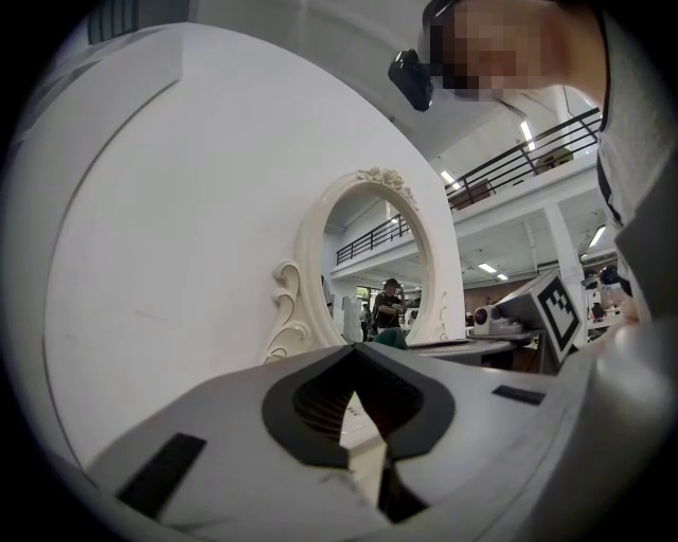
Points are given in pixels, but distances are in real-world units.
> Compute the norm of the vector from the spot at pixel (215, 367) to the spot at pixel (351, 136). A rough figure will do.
Approximately 0.89 m.
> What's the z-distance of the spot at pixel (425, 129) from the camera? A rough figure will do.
Around 2.35 m.
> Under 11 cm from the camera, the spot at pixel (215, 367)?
No.
